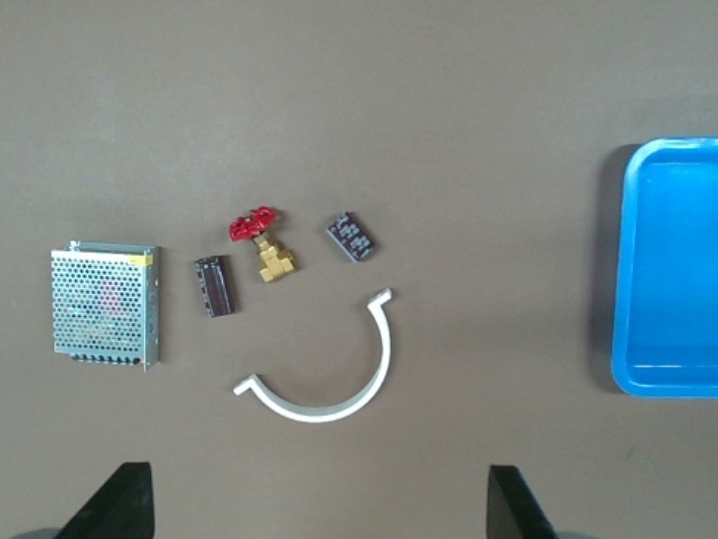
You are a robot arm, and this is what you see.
is there a capacitor here
yes
